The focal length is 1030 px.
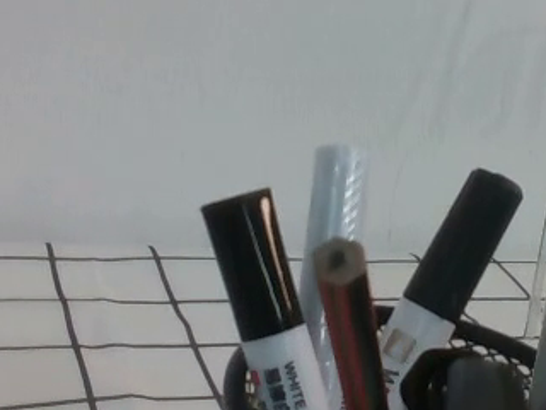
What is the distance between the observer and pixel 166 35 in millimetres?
493

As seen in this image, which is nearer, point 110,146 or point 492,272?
point 110,146

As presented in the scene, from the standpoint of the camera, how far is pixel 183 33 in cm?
49.5

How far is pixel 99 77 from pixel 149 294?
0.341ft

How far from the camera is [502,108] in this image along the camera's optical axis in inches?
21.83

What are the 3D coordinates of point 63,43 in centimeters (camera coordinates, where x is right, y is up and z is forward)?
(-9.4, 7.3, 48.3)

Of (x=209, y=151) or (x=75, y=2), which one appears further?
(x=209, y=151)

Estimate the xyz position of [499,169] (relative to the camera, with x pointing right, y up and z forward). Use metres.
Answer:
(0.126, 0.020, 0.569)

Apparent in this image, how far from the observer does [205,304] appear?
481mm

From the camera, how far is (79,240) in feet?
1.708

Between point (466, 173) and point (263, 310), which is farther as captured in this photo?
point (466, 173)

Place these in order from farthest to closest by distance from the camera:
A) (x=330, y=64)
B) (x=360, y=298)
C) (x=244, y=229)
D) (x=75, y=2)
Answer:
(x=330, y=64) → (x=75, y=2) → (x=244, y=229) → (x=360, y=298)

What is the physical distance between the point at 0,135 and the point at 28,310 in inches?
3.51

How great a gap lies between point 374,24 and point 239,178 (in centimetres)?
10.4

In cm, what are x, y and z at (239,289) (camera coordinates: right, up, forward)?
(-0.7, -1.8, 22.2)

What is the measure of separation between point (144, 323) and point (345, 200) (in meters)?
0.235

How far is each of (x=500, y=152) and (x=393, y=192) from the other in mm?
66

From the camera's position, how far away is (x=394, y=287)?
20.64 inches

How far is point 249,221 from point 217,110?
298 millimetres

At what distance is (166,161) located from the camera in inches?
20.35

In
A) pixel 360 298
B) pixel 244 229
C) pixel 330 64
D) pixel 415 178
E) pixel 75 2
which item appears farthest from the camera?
pixel 415 178

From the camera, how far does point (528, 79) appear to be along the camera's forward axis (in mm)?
552

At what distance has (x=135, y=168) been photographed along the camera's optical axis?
514 mm
